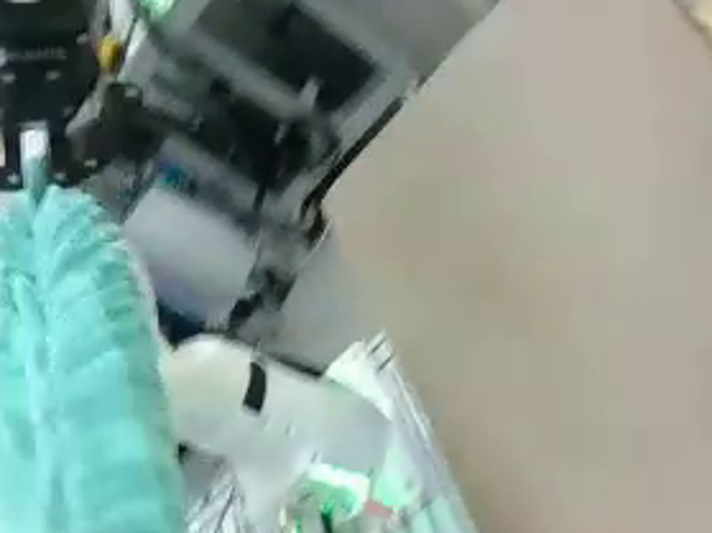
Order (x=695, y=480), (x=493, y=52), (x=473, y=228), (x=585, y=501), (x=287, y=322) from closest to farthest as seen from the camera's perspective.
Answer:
(x=695, y=480) < (x=585, y=501) < (x=473, y=228) < (x=493, y=52) < (x=287, y=322)

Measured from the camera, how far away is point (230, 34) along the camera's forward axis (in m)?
2.514

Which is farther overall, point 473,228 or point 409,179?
point 409,179

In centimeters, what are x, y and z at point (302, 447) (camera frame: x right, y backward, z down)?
(-5.5, -94.2, 18.8)

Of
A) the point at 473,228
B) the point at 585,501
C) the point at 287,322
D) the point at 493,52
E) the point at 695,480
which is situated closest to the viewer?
the point at 695,480

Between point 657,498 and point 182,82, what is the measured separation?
2097 mm

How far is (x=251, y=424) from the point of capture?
0.907 meters

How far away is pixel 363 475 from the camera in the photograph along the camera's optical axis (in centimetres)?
97.8

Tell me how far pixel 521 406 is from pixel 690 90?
0.303 m

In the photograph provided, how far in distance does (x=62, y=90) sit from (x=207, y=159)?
187.4cm

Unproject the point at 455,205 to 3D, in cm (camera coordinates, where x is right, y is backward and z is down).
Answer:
(9.7, -89.1, -6.0)

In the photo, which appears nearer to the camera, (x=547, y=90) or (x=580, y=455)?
(x=580, y=455)

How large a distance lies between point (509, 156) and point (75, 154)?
18.76 inches

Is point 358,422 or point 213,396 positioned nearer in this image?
point 213,396

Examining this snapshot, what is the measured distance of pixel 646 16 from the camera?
31.79 inches

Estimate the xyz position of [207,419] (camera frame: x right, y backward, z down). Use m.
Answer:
(-0.145, -0.885, 0.150)

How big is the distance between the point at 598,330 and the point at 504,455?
12.5cm

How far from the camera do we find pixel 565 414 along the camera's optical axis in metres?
0.694

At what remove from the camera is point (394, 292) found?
2.952 ft

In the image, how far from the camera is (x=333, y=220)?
102.8cm

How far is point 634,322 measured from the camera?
0.685m

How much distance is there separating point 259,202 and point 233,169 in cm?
11.0

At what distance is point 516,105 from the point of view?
2.916 ft
